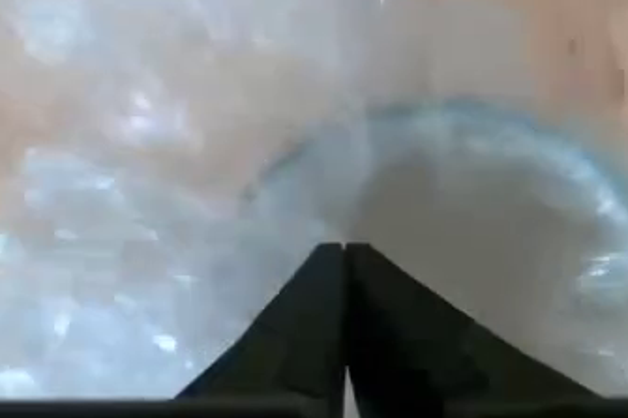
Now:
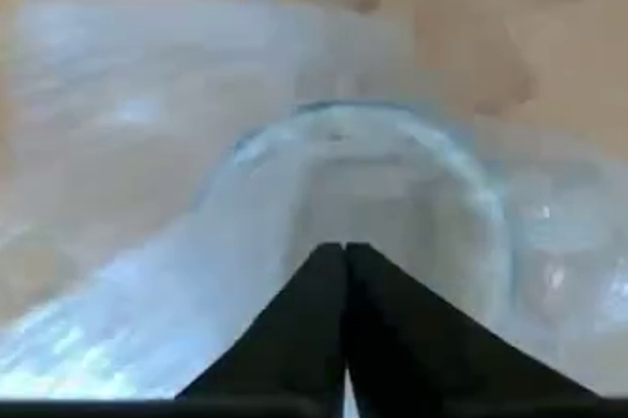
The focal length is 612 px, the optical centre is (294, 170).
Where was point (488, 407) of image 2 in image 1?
on the gripper
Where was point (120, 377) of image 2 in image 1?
out of view
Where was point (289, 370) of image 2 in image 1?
on the gripper
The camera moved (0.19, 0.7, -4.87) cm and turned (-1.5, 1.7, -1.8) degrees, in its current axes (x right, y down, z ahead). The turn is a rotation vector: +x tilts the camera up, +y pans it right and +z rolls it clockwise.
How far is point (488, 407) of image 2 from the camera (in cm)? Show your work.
Match in image 1: it moves with the camera, so can't triangulate
Depth ≈ 5.3 cm
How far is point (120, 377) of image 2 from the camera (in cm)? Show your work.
Match in image 1: out of view, so can't triangulate
Depth ≈ 30.4 cm
